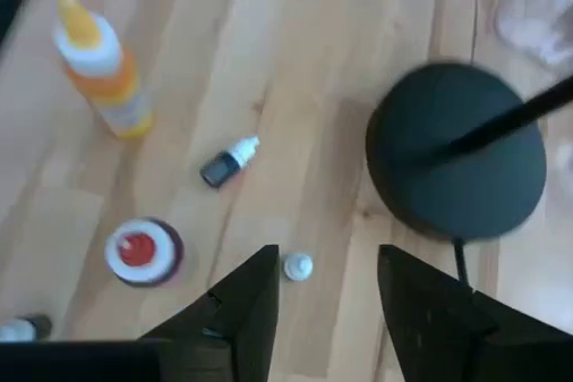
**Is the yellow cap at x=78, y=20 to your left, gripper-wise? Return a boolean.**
True

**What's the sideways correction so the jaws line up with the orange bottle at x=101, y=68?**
11.1cm to the left

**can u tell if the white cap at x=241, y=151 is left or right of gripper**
Left

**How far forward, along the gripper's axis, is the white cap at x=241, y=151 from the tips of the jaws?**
16.5cm

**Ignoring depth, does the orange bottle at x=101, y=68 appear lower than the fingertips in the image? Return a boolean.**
False

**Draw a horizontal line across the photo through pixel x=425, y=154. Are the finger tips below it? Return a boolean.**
True

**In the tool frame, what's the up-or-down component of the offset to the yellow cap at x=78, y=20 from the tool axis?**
7.4cm up

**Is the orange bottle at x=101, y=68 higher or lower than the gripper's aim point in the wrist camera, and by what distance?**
5.4cm up

